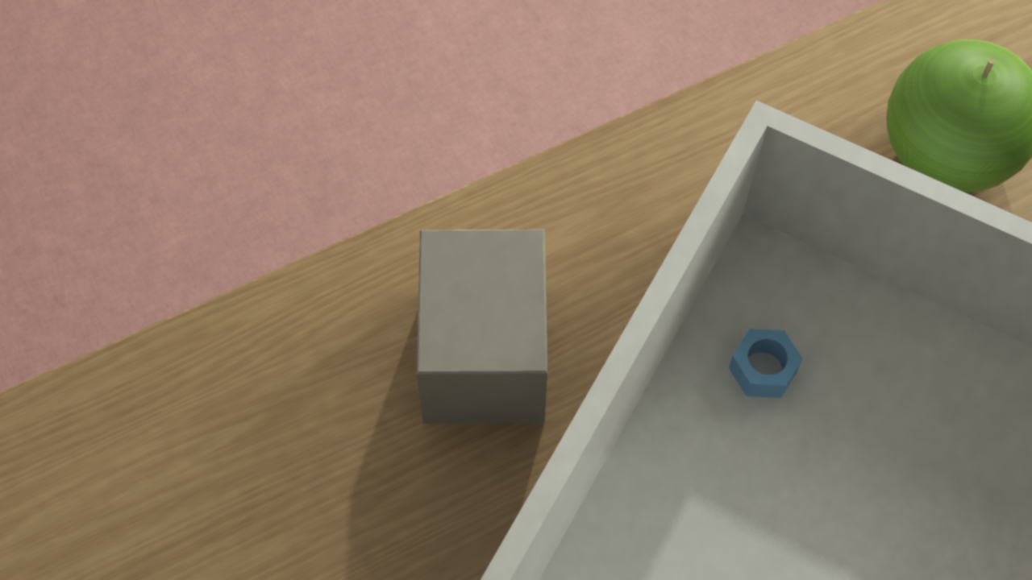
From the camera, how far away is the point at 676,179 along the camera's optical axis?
694 mm

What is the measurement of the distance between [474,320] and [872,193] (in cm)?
17.2

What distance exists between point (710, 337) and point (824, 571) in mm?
111

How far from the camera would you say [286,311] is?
0.662 metres

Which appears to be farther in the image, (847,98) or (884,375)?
(847,98)

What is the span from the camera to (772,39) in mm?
1886

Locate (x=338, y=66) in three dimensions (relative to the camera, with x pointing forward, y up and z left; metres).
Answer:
(1.863, 0.277, 0.220)

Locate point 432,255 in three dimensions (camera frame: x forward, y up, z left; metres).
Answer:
(0.615, 0.014, 0.034)

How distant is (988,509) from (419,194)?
1218 millimetres

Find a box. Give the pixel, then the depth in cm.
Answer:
[482,326], 60.0 cm

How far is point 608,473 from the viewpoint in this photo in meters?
0.625

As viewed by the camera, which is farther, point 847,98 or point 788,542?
point 847,98

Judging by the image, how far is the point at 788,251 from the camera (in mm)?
674

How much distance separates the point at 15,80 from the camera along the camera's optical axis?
1851 mm

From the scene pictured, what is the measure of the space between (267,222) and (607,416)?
4.067 ft

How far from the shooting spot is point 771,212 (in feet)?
2.197

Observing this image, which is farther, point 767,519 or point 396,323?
point 396,323

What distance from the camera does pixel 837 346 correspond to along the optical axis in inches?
25.69
